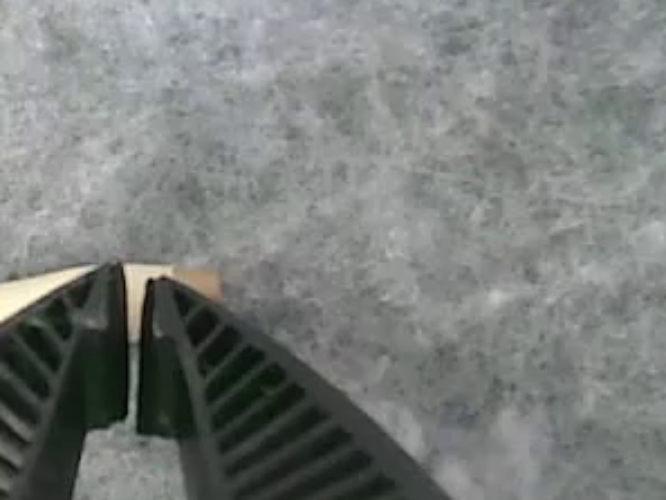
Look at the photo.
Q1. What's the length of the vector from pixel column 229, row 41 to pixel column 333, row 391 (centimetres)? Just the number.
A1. 5.7

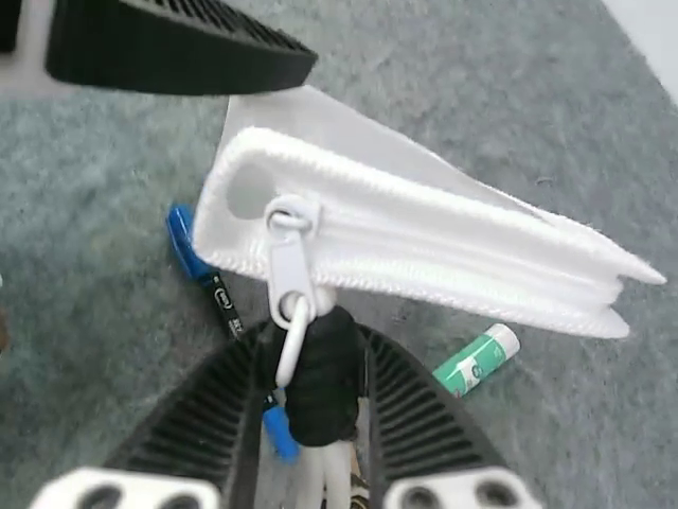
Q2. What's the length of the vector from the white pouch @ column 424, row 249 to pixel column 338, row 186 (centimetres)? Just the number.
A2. 3.0

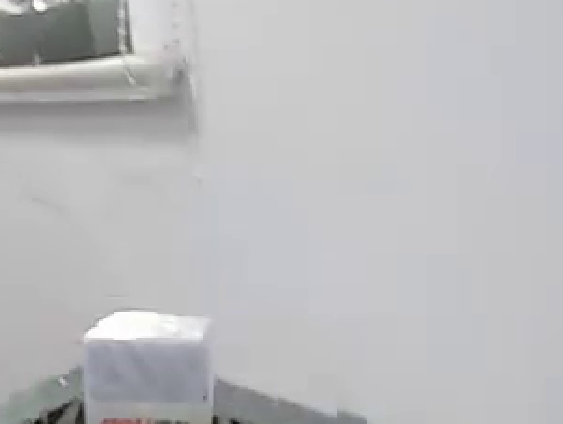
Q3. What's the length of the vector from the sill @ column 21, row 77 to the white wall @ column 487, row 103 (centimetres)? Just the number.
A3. 40.6

